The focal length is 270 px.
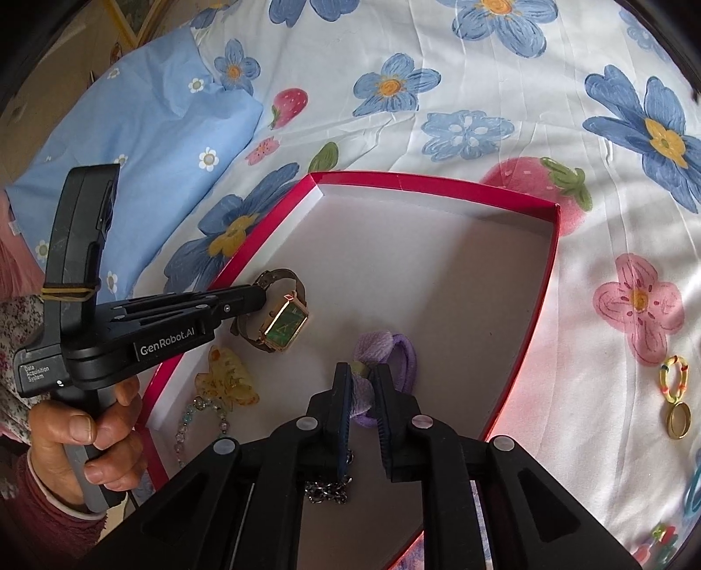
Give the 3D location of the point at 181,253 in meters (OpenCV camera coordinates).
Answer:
(-0.268, -0.073, 0.350)

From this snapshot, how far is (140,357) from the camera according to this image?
8.7cm

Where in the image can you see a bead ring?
(674, 378)

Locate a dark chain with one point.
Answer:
(327,488)

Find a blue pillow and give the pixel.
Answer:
(146, 127)

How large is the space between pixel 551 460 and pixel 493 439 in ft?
0.197

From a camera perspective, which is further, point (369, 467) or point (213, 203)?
point (213, 203)

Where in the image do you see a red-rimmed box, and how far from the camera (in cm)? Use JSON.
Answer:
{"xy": [437, 187], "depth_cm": 16.7}

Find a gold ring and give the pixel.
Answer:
[679, 419]

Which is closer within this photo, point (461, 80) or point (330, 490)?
point (330, 490)

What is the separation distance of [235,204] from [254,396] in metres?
0.326

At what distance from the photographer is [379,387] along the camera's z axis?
101 millimetres

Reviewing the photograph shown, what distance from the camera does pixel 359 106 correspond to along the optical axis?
352 millimetres

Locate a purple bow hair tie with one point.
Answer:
(394, 355)

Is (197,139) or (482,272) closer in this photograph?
(482,272)

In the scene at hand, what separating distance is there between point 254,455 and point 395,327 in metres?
0.103

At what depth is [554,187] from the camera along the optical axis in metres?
0.172

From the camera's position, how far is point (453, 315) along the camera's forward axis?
0.139m

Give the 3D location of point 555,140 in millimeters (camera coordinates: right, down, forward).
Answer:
(214, -171, 191)

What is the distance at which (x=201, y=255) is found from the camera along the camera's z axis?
0.318 m

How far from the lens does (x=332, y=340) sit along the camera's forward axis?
0.530ft

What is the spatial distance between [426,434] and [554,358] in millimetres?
95

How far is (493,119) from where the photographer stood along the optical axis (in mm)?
241
